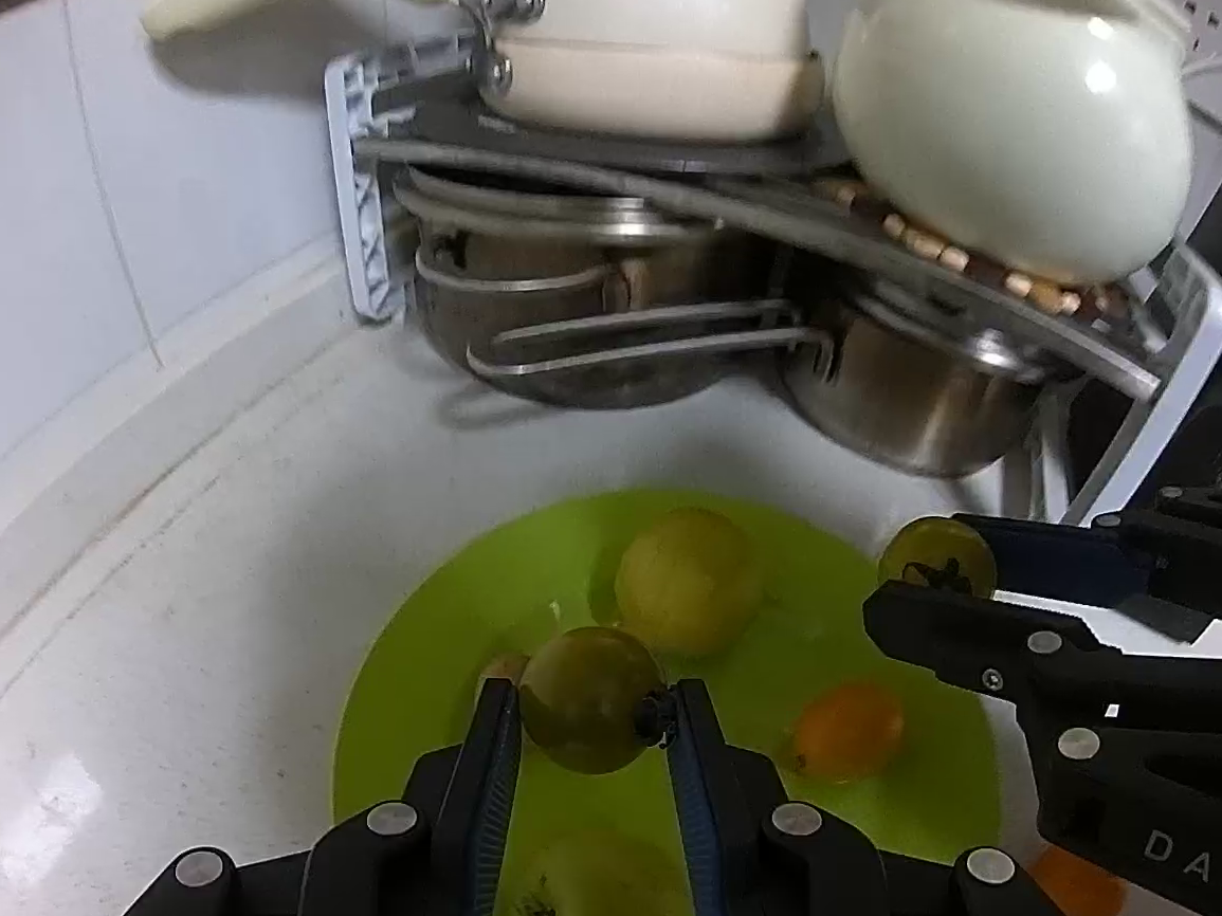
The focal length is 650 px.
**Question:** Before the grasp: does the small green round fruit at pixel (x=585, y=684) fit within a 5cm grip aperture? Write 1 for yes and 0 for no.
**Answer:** 1

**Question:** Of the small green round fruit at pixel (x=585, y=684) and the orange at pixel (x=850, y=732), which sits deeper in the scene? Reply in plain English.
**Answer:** The orange is the farther one.

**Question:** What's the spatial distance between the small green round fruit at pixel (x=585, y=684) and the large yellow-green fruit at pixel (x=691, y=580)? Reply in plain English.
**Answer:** roughly 9.8cm

